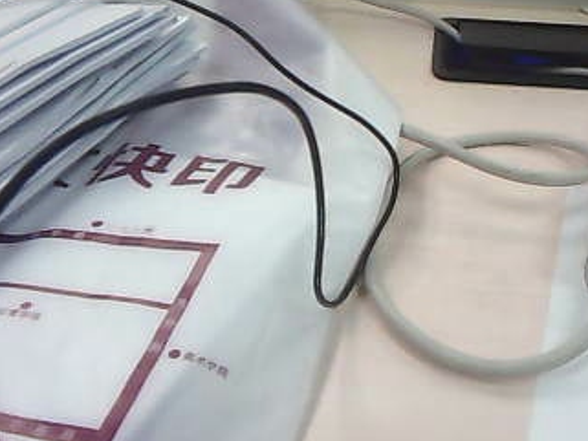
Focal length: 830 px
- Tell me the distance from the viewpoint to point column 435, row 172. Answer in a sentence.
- The camera is separated from point column 435, row 172 by 436 mm.
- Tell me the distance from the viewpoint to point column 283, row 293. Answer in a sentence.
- The camera is separated from point column 283, row 293 by 322 mm.
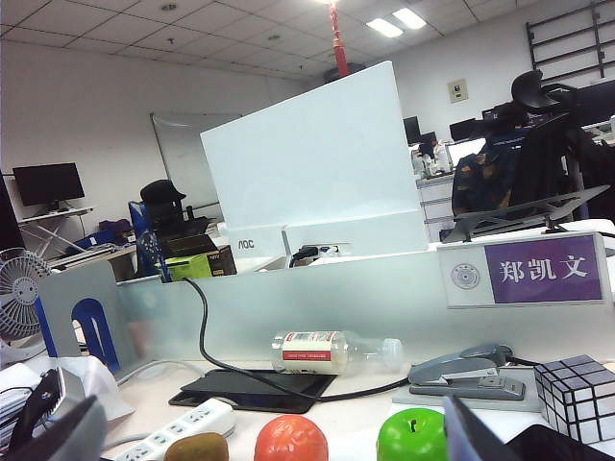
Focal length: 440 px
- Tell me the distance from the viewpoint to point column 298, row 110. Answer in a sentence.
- The camera is separated from point column 298, row 110 by 835 mm.
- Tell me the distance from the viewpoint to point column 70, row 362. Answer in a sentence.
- The camera is separated from point column 70, row 362 by 760 mm.
